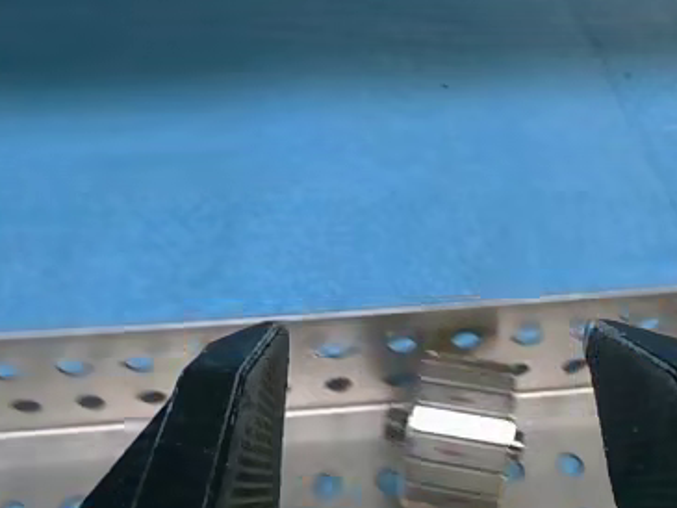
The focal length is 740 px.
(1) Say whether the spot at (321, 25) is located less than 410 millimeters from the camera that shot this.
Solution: Yes
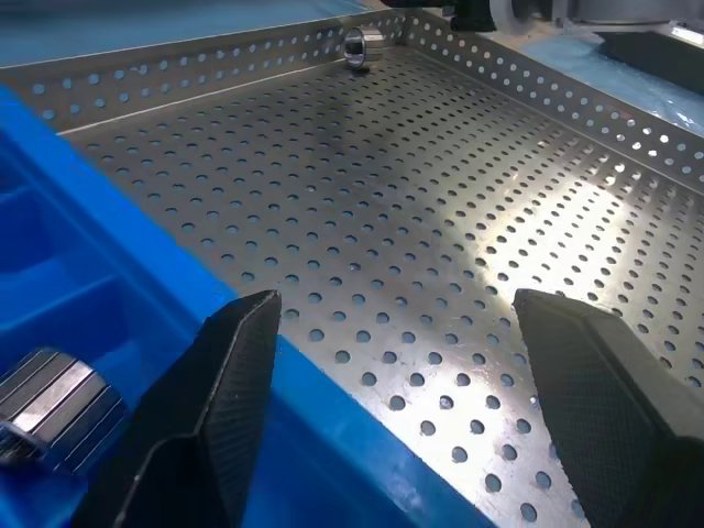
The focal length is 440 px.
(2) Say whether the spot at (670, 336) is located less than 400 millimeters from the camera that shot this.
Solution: Yes
